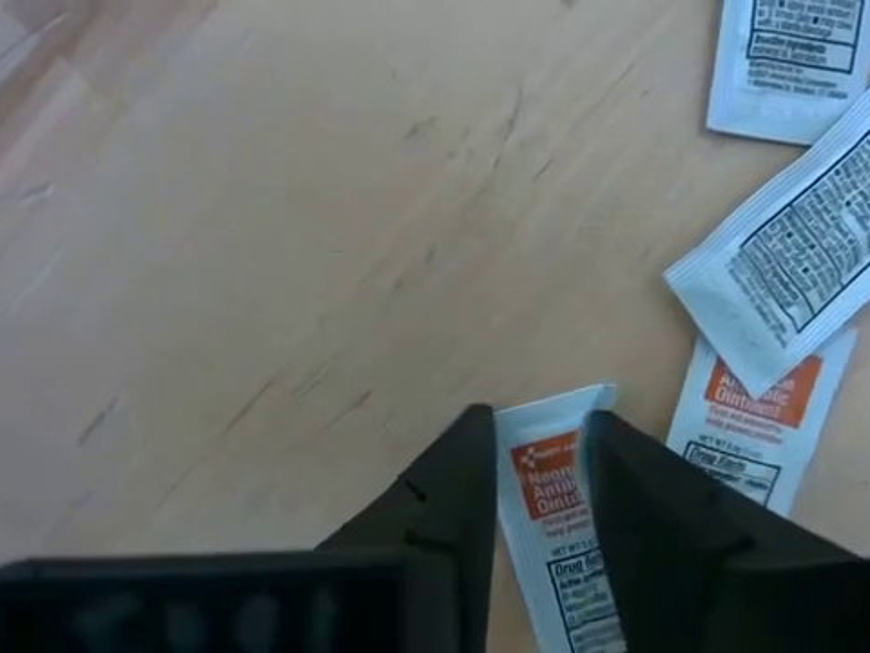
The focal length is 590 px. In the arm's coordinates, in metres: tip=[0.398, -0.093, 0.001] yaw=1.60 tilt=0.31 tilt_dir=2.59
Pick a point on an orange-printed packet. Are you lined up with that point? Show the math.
Orange-printed packet: pixel (546, 494)
Where the gripper would land: (545, 433)
Offset right in the picture ≈ 0.001 m
Offset up in the picture ≈ -0.012 m
Picture right, in the arm's axes = (cos(yaw), sin(yaw)) = (cos(1.60), sin(1.60)) = (-0.029, 1.000)
Picture up, in the arm's axes = (-sin(yaw), cos(yaw)) = (-1.000, -0.029)
Move = offset right × picture right + offset up × picture up = 0.001 × (-0.029, 1.000) + (-0.012) × (-1.000, -0.029) = (0.012, 0.001) m
Goal = tip + move = (0.398, -0.093) + (0.012, 0.001) = (0.410, -0.092) m
Distance to move = √(0.012² + 0.001²) = 0.012 m
Lined up (within 0.02 m)? 0.012 < 0.02, so yes
